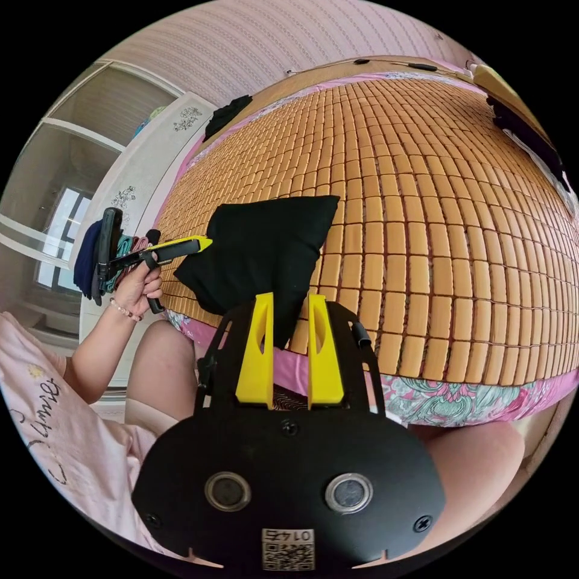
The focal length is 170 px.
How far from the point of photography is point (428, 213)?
0.481 ft

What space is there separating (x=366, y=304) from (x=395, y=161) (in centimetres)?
22.0

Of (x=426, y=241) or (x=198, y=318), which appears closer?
(x=426, y=241)

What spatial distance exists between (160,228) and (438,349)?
3.698 feet

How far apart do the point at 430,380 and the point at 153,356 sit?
57.6cm

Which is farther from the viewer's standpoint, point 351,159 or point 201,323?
point 201,323

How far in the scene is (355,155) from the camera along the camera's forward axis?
21.3 centimetres

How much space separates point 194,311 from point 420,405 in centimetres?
42.1

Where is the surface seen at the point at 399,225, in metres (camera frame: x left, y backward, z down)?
(-0.125, -0.164, -0.082)

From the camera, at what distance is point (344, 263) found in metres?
0.19

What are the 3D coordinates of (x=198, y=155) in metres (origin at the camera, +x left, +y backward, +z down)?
(0.635, -0.816, -0.948)

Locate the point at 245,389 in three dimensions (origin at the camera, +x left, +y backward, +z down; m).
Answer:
(0.019, -0.061, 0.038)

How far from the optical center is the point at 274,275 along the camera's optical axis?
21.4cm

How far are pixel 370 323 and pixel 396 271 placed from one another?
0.06 meters

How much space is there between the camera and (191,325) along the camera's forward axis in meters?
0.36

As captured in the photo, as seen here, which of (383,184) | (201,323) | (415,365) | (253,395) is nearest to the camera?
(253,395)

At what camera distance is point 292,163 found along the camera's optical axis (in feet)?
0.93

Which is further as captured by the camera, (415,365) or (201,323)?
(201,323)

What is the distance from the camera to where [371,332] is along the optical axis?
0.16 meters

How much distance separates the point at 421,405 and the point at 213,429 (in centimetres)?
20.0

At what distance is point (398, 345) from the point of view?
0.15 metres

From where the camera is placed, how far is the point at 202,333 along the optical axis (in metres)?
0.33

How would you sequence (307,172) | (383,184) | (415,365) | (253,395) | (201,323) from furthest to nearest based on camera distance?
(201,323), (307,172), (383,184), (415,365), (253,395)
